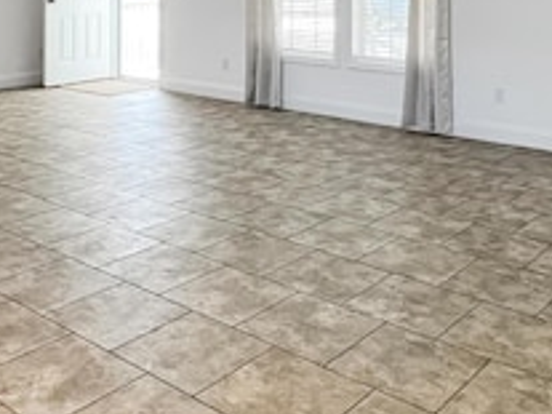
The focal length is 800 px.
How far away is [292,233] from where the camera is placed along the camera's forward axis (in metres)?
4.30

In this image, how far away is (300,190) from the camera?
16.8 ft

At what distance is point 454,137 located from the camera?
22.2 feet

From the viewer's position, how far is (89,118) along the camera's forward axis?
7.44 metres

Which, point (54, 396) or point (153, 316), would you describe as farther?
point (153, 316)

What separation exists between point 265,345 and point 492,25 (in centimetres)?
435

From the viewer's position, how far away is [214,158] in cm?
596

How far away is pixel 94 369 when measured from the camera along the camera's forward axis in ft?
9.26

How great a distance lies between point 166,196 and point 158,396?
2.44 m

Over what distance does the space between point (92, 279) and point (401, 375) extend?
1.52m

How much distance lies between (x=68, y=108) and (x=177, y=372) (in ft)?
18.6

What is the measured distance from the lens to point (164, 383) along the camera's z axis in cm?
274

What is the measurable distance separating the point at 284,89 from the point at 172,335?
520 centimetres

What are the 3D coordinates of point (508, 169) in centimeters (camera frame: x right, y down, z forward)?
(164, -28, 575)

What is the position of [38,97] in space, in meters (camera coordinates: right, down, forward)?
(-2.58, -1.20, 8.58)

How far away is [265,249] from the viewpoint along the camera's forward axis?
13.3ft

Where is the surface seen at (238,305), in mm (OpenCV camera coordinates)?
(-159, 401, 3368)

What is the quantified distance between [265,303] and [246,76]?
5.09 meters

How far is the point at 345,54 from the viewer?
7.44m
